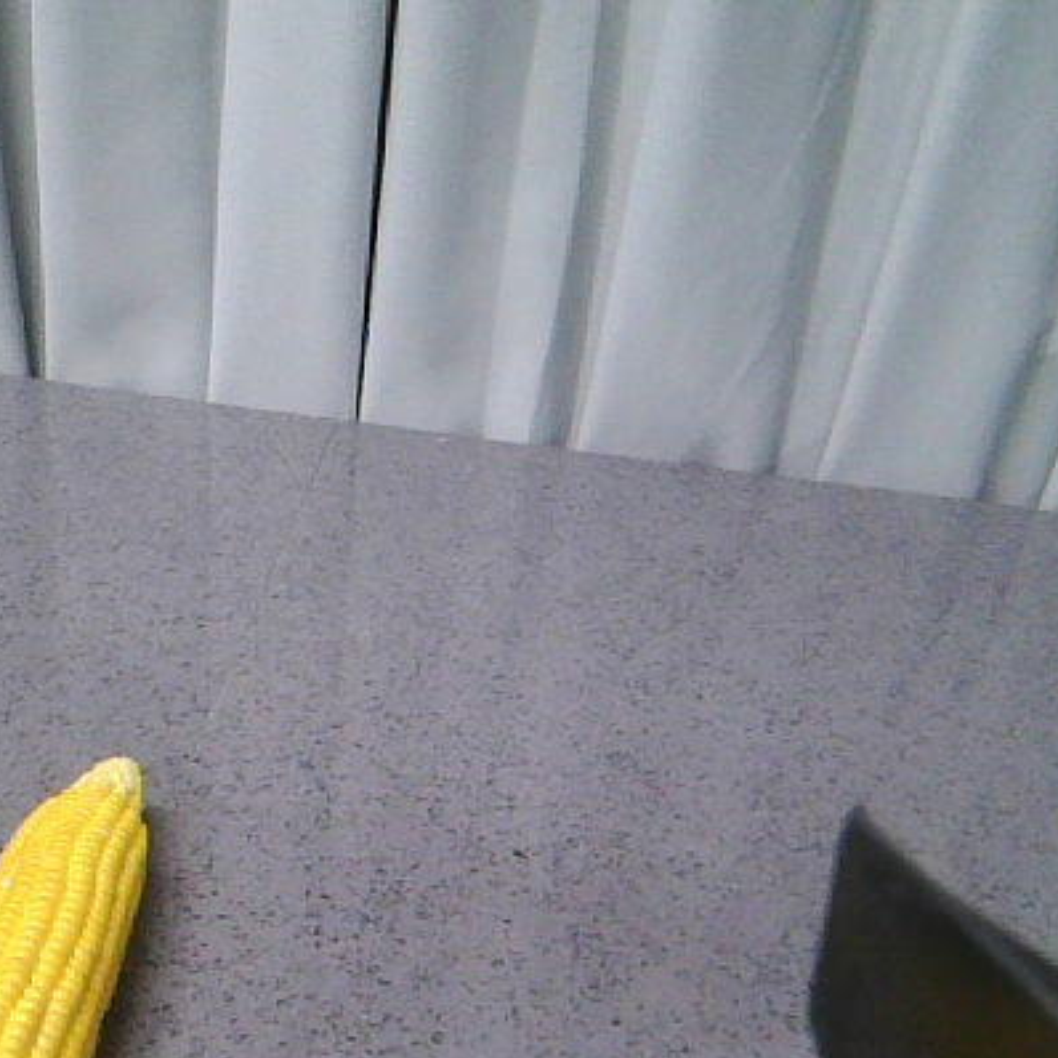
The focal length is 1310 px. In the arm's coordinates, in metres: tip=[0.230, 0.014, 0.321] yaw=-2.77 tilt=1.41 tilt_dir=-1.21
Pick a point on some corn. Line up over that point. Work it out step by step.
Corn: pixel (46, 998)
Where the gripper would land: below the image
Error right in the image ≈ -0.074 m
Error up in the image ≈ 0.153 m
Image right, in the arm's axes = (cos(yaw), sin(yaw)) = (cos(-2.77), sin(-2.77)) = (-0.932, -0.363)
Image up, in the arm's axes = (-sin(yaw), cos(yaw)) = (0.363, -0.932)
Move = error right * image right + error up * image up = -0.074 * (-0.932, -0.363) + 0.153 * (0.363, -0.932) = (0.125, -0.116) m
New position = tip + move = (0.230, 0.014) + (0.125, -0.116) = (0.355, -0.102) m
Distance to move = sqrt(0.125^2 + (-0.116)^2) = 0.171 m
Lined up before moving (within 0.02 m)? 0.171 >= 0.02, so no
